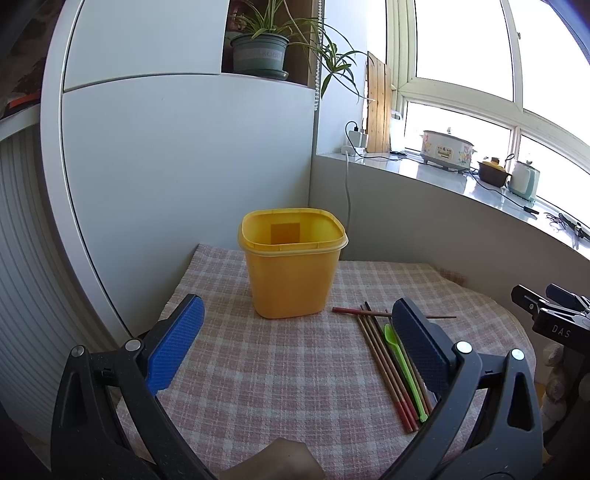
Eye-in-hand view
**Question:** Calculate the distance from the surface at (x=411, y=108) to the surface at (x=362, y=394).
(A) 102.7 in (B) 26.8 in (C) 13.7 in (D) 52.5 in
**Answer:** D

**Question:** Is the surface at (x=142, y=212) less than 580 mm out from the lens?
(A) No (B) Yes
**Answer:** B

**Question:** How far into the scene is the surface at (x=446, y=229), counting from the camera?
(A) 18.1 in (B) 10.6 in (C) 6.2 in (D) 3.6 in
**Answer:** A

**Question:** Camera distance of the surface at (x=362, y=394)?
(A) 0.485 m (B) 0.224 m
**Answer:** B

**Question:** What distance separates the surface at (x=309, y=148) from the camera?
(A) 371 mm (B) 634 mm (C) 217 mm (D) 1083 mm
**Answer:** B

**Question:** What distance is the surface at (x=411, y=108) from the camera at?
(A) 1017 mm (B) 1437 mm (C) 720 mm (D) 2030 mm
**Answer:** A

